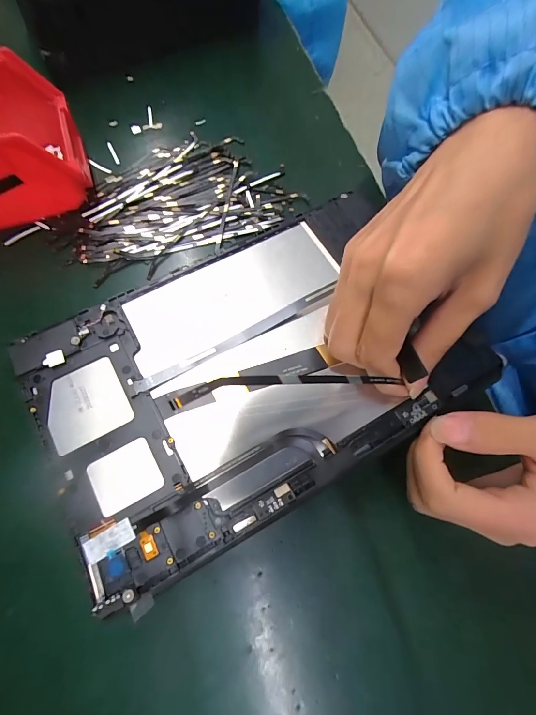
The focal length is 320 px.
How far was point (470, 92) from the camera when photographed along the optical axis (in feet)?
0.482

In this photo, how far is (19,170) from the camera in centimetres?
23.4

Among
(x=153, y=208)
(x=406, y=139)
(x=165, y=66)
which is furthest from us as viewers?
(x=165, y=66)

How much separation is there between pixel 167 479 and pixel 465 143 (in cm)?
20.4

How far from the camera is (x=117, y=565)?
0.133 meters

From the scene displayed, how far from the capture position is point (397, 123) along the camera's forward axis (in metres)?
0.173

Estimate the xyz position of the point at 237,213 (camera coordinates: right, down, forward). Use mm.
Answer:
(-28, -124, 282)

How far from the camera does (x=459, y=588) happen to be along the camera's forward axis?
0.609 feet

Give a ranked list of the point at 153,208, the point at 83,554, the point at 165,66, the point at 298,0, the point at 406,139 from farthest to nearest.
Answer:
the point at 298,0 → the point at 165,66 → the point at 153,208 → the point at 406,139 → the point at 83,554

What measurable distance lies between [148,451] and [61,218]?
242 mm

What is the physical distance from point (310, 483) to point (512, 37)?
203 millimetres

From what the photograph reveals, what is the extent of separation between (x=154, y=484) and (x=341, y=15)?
842mm

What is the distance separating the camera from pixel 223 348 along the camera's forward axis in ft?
0.594

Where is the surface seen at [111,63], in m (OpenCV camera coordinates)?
(-0.169, -0.314, 0.349)

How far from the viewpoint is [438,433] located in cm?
16.0

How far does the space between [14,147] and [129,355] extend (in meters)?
0.182

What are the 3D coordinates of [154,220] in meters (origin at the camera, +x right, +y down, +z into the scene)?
(-0.100, -0.117, 0.278)

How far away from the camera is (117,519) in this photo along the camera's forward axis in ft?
0.468

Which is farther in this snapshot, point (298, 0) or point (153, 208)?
point (298, 0)

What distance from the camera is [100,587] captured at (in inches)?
5.14

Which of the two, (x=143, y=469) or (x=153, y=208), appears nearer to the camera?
(x=143, y=469)

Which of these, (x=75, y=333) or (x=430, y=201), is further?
(x=75, y=333)

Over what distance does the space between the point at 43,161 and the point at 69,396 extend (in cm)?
18.7
